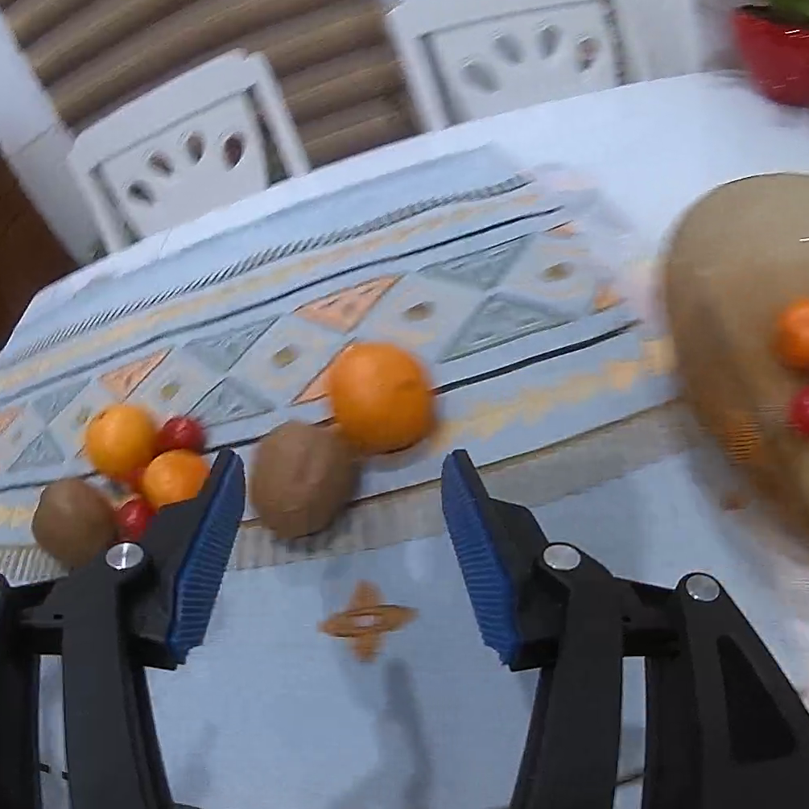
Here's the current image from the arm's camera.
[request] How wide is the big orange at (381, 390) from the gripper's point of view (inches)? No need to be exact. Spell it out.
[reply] Two inches
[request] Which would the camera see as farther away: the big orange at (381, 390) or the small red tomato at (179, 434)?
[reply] The small red tomato
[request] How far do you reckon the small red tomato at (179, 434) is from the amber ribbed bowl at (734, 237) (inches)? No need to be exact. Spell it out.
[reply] Fifteen inches
